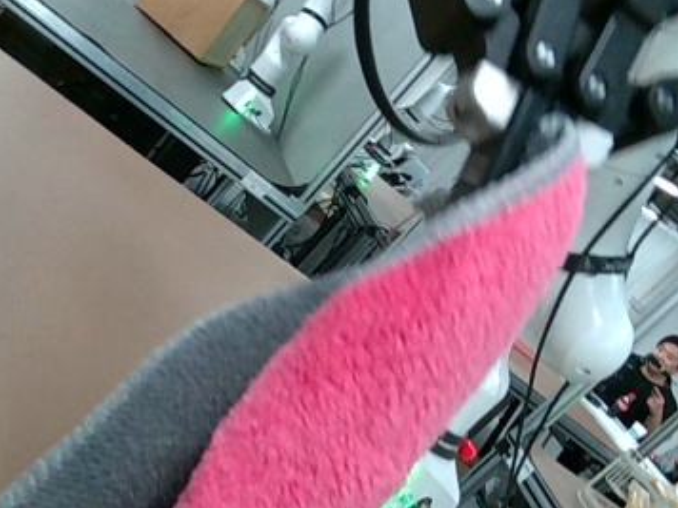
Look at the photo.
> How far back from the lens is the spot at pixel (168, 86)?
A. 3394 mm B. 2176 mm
B. 2176 mm
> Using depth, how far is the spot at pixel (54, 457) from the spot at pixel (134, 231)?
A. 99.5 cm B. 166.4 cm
A. 99.5 cm
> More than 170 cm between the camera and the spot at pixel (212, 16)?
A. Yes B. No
A. Yes
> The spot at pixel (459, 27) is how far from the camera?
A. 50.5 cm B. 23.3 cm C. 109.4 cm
B. 23.3 cm
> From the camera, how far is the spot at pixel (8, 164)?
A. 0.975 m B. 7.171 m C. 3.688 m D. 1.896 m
A. 0.975 m
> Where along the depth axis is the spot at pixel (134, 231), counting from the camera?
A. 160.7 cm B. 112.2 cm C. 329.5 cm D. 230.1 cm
B. 112.2 cm
